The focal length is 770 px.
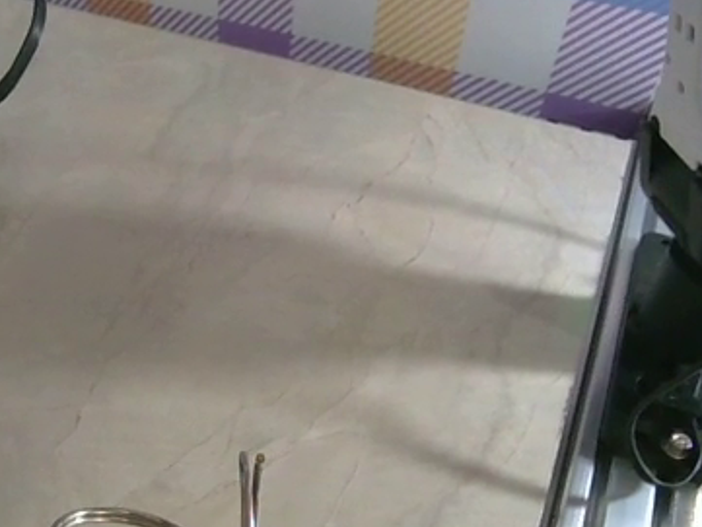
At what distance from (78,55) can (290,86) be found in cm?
21.0

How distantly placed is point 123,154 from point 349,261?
0.684 feet

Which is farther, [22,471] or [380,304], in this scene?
[380,304]

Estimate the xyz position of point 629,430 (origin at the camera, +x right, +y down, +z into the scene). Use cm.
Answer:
(14.3, 8.8, 41.8)

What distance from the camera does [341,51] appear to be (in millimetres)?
810

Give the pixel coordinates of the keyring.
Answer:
(247, 500)

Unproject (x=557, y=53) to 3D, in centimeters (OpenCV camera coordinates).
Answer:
(18.5, -19.1, 73.9)

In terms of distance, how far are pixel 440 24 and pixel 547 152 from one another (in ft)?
0.628

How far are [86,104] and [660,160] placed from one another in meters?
0.458

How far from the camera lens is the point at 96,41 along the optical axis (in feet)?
2.420

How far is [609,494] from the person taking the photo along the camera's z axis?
0.402 m

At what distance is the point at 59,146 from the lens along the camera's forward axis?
0.590m

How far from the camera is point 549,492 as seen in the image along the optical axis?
1.302 feet

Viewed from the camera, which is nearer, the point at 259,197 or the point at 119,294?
the point at 119,294

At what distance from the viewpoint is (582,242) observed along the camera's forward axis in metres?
0.561

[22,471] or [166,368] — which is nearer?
[22,471]

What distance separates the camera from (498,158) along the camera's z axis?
0.637 m

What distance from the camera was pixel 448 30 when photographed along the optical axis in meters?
0.761
